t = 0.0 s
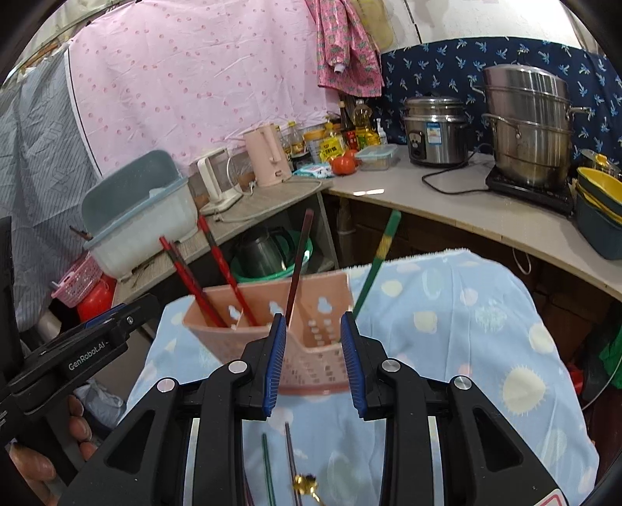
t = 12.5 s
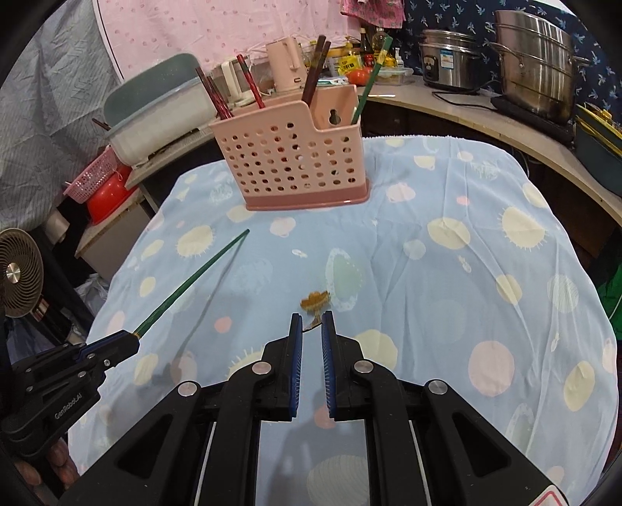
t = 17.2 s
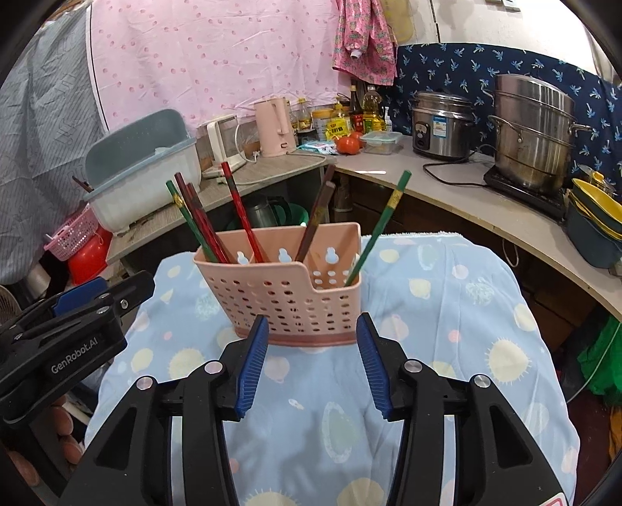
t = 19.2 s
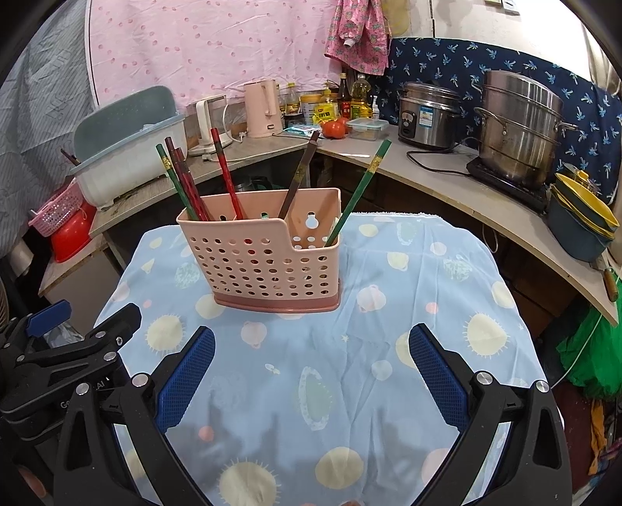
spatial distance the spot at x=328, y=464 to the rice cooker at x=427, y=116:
96.8 cm
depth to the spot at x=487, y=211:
45.3 cm
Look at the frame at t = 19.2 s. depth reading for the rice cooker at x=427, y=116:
68.1 cm
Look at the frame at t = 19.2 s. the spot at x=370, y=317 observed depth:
30.3 cm
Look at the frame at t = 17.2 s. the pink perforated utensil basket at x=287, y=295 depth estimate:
25.4 cm
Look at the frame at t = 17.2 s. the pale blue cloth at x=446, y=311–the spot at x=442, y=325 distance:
2.3 cm
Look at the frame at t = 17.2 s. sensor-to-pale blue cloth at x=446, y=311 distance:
30.4 cm
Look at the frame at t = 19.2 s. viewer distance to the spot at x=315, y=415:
21.8 cm
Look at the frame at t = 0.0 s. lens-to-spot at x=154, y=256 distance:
67.8 cm
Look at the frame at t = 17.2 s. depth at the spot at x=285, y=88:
91.1 cm
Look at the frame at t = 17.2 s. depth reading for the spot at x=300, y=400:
25.4 cm
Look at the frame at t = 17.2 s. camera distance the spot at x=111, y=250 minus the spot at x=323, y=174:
-33.3 cm
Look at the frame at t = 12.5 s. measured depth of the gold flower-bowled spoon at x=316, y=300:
22.3 cm
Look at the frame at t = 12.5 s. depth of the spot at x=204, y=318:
24.1 cm
